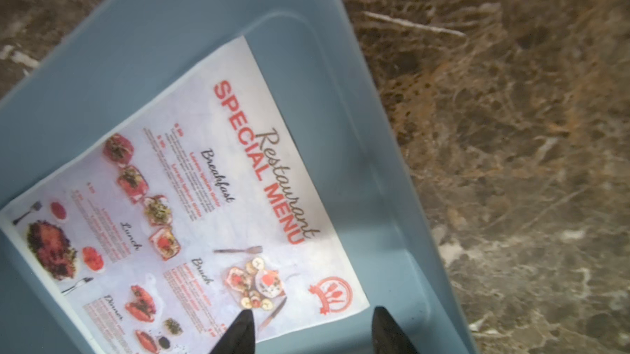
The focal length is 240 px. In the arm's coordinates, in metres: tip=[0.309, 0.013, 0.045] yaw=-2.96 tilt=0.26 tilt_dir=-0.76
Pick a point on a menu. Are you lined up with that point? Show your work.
Menu: pixel (178, 229)
Going straight down, the gripper lands at: (324, 270)
Gap right in the image ≈ -0.083 m
Gap up in the image ≈ 0.016 m
Image right, in the arm's axes = (cos(yaw), sin(yaw)) = (cos(-2.96), sin(-2.96)) = (-0.984, -0.181)
Image up, in the arm's axes = (-sin(yaw), cos(yaw)) = (0.181, -0.984)
Move = gap right × image right + gap up × image up = -0.083 × (-0.984, -0.181) + 0.016 × (0.181, -0.984) = (0.085, -0.001) m
New position = tip + move = (0.309, 0.013) + (0.085, -0.001) = (0.394, 0.012) m
Distance to move = √(0.085² + (-0.001)²) = 0.085 m
Lined up (within 0.02 m)? 0.085 ≥ 0.02, so no
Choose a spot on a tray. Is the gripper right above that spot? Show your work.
Tray: pixel (108, 87)
Going straight down, the gripper lands at: (324, 270)
Gap right in the image ≈ -0.110 m
Gap up in the image ≈ 0.087 m
Image right, in the arm's axes = (cos(yaw), sin(yaw)) = (cos(-2.96), sin(-2.96)) = (-0.984, -0.181)
Image up, in the arm's axes = (-sin(yaw), cos(yaw)) = (0.181, -0.984)
Move = gap right × image right + gap up × image up = -0.110 × (-0.984, -0.181) + 0.087 × (0.181, -0.984) = (0.124, -0.066) m
New position = tip + move = (0.309, 0.013) + (0.124, -0.066) = (0.433, -0.053) m
Distance to move = √(0.124² + (-0.066)²) = 0.140 m
Lined up (within 0.02 m)? 0.140 ≥ 0.02, so no
